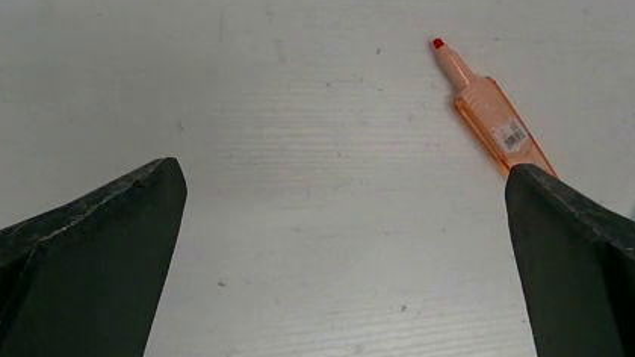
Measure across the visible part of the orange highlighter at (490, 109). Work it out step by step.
Physical size ≈ 2.7 cm
Endpoints: (467, 125), (507, 98)
Size in the image = √((507 - 467)² + (125 - 98)²) = 48 px
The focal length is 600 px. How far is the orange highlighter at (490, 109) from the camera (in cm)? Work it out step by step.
Depth = focal length · physical size / size in the image = 600 · 2.7 / 48 = 33.8 cm
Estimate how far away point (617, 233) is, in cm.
9.5
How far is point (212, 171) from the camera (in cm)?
30.0
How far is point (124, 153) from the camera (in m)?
0.291
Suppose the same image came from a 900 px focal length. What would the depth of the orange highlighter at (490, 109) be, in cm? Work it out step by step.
Depth = focal length · physical size / size in the image = 900 · 2.7 / 48 = 50.6 cm
